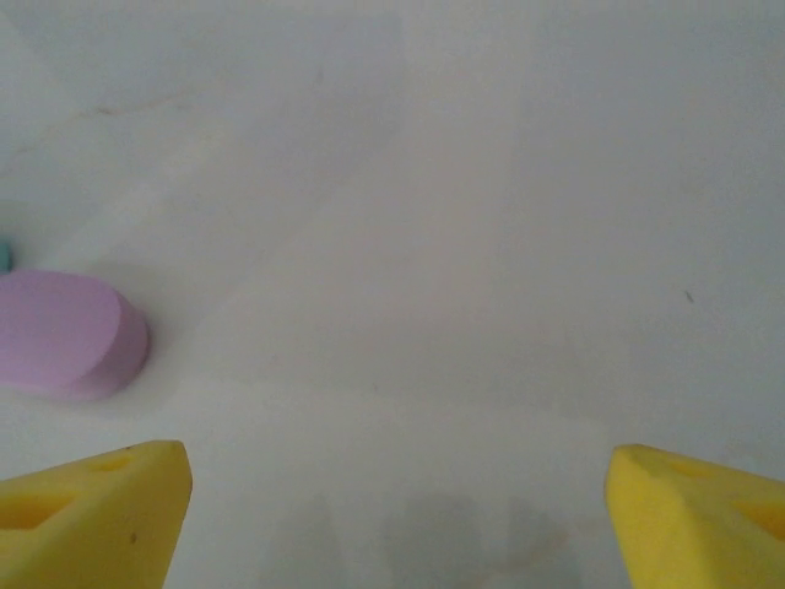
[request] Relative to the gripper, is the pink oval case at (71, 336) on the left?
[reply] Yes
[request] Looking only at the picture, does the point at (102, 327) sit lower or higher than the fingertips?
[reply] Higher
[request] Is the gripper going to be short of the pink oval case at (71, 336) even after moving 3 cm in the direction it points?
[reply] Yes
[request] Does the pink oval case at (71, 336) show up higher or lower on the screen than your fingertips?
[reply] Higher
